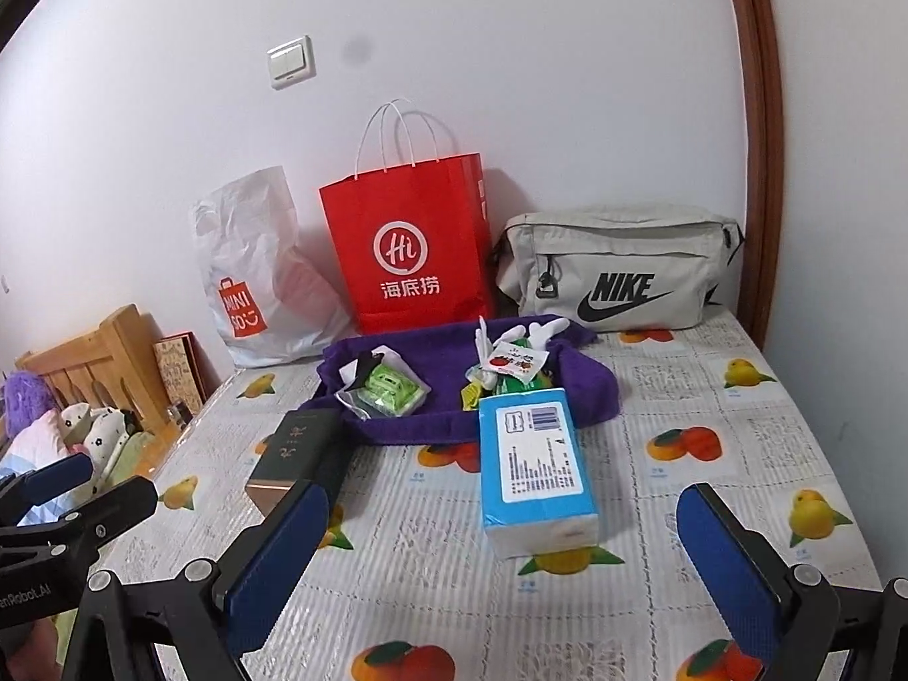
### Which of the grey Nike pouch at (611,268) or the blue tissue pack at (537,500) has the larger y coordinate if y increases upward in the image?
the grey Nike pouch

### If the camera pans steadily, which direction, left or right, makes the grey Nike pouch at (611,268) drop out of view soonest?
left

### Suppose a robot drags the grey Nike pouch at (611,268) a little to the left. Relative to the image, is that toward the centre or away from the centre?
toward the centre

